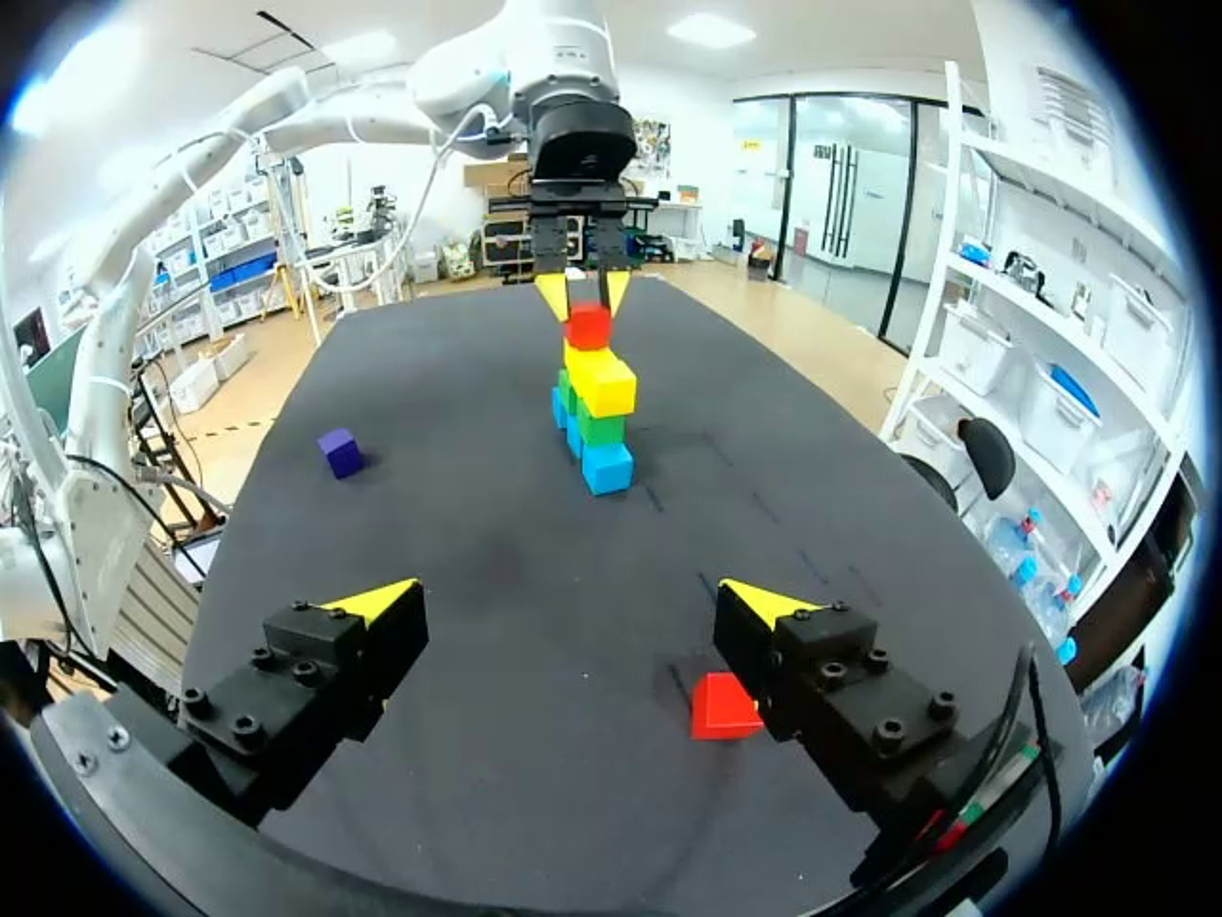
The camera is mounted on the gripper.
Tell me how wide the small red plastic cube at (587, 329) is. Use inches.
1.4

